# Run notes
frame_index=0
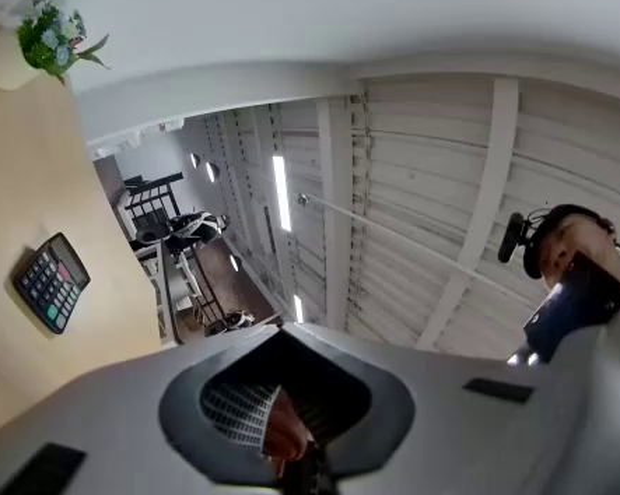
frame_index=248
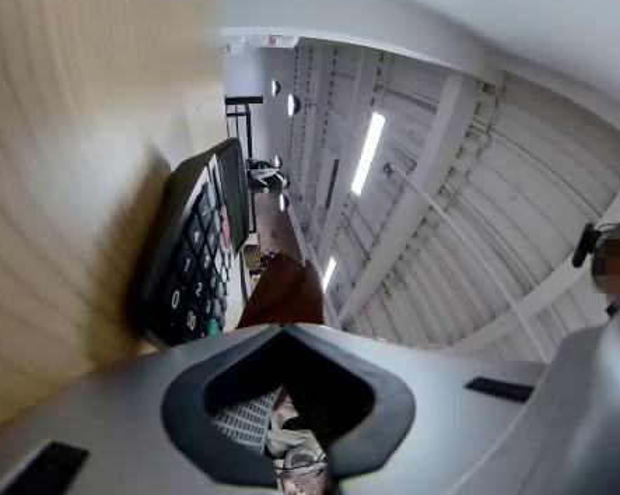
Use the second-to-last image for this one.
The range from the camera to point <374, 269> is 3.11 m.
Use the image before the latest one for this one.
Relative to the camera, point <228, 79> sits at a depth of 1.05 m.
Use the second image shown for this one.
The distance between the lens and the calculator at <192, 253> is 0.11 m.
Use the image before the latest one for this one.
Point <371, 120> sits 2.05 m from the camera.
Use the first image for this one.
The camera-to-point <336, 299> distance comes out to 3.92 m.
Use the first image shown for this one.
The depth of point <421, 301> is 2.65 m.
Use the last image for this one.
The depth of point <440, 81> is 1.89 m.
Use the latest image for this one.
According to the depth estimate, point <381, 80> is 2.78 m from the camera.
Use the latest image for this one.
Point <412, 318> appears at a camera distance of 3.25 m.
